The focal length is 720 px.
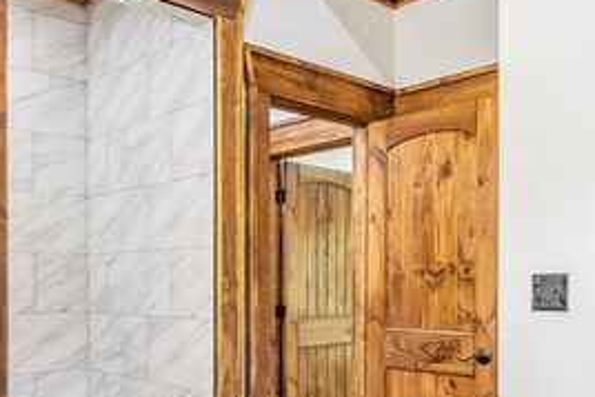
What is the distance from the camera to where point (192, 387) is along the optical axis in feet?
9.70

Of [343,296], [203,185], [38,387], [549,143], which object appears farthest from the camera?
[343,296]

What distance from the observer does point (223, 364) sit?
2808mm

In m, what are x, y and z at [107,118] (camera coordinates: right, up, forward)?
(-0.98, 0.40, 3.79)

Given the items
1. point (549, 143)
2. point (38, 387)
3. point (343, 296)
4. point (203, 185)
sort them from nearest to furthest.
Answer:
point (549, 143) → point (203, 185) → point (38, 387) → point (343, 296)

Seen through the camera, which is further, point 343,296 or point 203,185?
point 343,296

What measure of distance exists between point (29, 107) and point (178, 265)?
131 cm

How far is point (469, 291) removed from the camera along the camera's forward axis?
10.2 ft

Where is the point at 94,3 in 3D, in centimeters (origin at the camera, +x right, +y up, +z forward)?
(-108, 101, 398)

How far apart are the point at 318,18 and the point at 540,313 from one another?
1708 millimetres

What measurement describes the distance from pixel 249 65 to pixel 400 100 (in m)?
0.95

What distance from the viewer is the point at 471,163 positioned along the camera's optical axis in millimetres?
3186

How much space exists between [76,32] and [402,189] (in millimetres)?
1951

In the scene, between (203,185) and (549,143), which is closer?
(549,143)

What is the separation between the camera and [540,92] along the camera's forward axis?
2.39m

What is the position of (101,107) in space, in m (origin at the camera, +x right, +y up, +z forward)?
(-1.03, 0.46, 3.86)

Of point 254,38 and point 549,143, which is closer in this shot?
point 549,143

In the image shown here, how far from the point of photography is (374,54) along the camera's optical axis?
11.8 ft

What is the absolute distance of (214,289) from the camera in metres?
2.86

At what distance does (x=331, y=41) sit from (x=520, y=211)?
54.2 inches

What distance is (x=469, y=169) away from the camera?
3.19 meters

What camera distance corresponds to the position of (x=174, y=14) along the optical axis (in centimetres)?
290

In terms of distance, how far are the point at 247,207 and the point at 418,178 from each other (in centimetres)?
89
